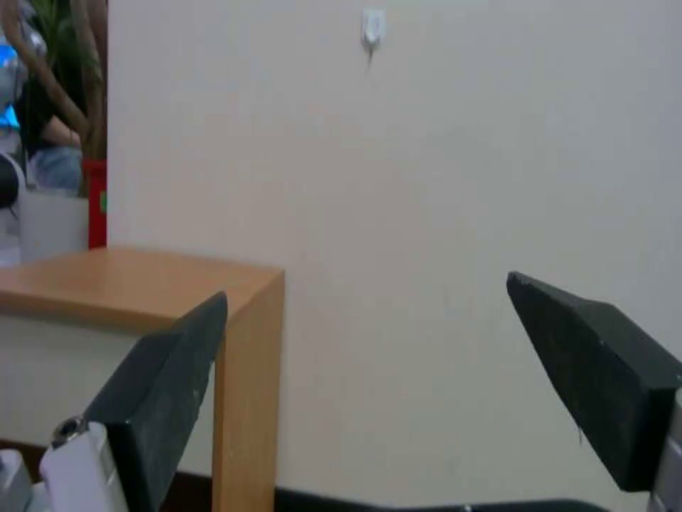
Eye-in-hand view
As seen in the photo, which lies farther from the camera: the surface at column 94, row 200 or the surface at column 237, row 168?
surface at column 94, row 200
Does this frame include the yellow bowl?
nope
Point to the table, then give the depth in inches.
column 142, row 279, 22.8 inches
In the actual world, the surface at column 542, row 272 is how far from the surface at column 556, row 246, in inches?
2.0
